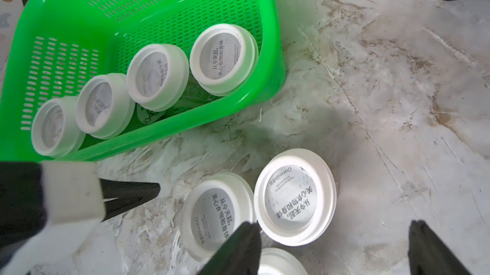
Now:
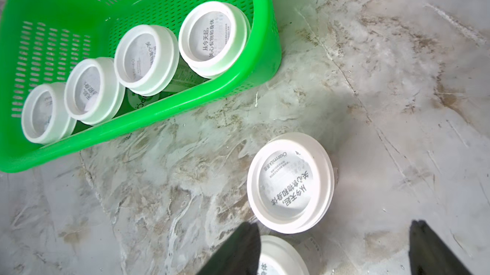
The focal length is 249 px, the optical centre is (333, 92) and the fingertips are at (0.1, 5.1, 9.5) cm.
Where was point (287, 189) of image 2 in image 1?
[292, 203]
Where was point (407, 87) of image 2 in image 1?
[405, 106]
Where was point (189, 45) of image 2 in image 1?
[199, 64]
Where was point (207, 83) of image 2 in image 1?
[217, 101]
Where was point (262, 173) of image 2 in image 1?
[268, 187]
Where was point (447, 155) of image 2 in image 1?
[442, 170]
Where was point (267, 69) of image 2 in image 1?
[273, 87]
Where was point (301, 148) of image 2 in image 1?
[305, 164]
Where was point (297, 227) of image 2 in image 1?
[300, 240]
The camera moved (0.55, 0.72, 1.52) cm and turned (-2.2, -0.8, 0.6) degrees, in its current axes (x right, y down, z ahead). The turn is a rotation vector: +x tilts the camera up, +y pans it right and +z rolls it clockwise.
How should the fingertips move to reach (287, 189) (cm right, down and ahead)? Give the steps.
Same point in image 1: (292, 203)
Lens distortion: small
Without the rotation = (292, 203) rotated by (2.2, 0.8, -0.6) degrees = (297, 192)
Shift in x = 297 - 287 = 10 px
Pixels from centre = 297 - 333 = -36 px
Depth = (focal length * move right - pixels from centre * move ahead) / shift = (249 * 0.55 - (-36) * 1.52) / 10 = (136.95 - (-54.72)) / 10 = 191.67 / 10 = 19.2 cm
Right of the camera ≈ -3.6 cm
Down from the camera ≈ 7.0 cm
From the fingertips = (right, down, depth) - fingertips = (-3.6, 7.0, 19.2) - (0.1, 5.1, 9.5) = (-3.7, 1.9, 9.7) cm
Is that point where the fingertips would close? no
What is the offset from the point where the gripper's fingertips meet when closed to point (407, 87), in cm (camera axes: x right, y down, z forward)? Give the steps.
Same point in image 1: (405, 106)
Lens distortion: small
Without the rotation = (405, 106) rotated by (2.2, 0.8, -0.6) degrees = (409, 96)
Shift in y = 96 - 87 = 9 px, too small to triangulate
Depth ≈ 25.6 cm
Right of the camera = (x - centre x) * depth / focal length = (407 - 333) * 25.6 / 249 = 7.6 cm
Down from the camera = (y - centre y) * depth / focal length = (87 - 92) * 25.6 / 249 = -0.5 cm
From the fingertips = (right, down, depth) - fingertips = (7.6, -0.5, 25.6) - (0.1, 5.1, 9.5) = (7.5, -5.6, 16.1) cm
Is that point where the fingertips would close? no
